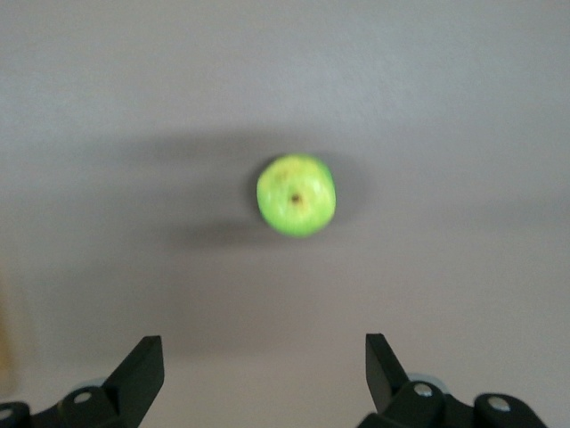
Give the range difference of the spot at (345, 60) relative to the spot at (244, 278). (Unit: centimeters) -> About -7.1 cm
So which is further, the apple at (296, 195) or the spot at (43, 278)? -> The spot at (43, 278)
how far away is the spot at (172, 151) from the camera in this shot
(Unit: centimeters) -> About 37.8 cm
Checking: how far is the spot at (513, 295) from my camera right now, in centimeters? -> About 41.8 cm
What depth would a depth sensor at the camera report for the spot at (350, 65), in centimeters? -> About 35.0 cm
